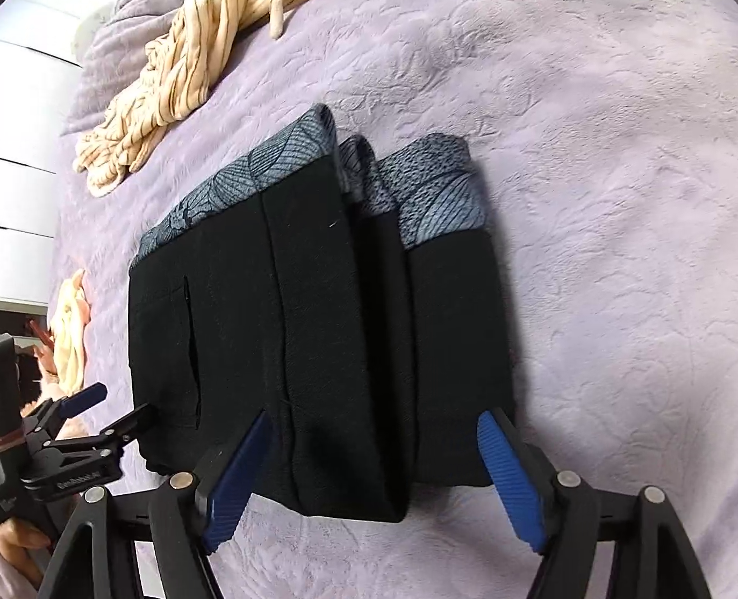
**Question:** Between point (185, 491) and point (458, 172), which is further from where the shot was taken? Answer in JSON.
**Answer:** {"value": "point (458, 172)"}

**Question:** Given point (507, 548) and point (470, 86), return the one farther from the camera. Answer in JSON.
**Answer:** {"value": "point (470, 86)"}

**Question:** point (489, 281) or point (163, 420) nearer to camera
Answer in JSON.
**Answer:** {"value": "point (489, 281)"}

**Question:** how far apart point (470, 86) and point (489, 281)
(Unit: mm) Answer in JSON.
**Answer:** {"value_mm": 141}

